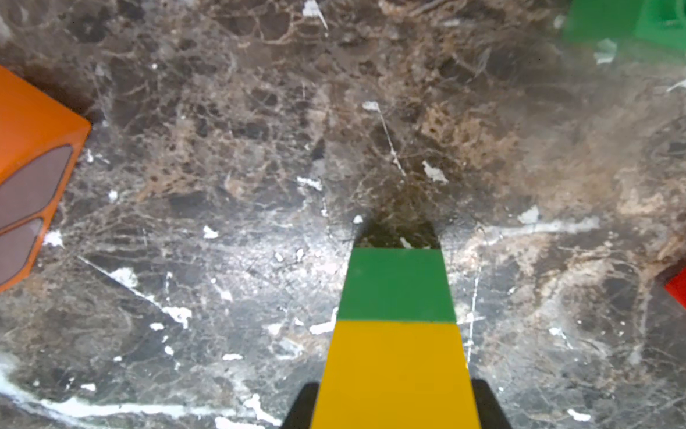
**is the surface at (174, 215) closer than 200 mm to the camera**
yes

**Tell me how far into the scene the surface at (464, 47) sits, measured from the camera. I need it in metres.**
Close to 0.111 m.

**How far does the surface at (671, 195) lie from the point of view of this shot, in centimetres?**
Maybe 11.8 cm.

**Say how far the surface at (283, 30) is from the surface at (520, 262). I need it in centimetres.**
The distance is about 10.6 cm.

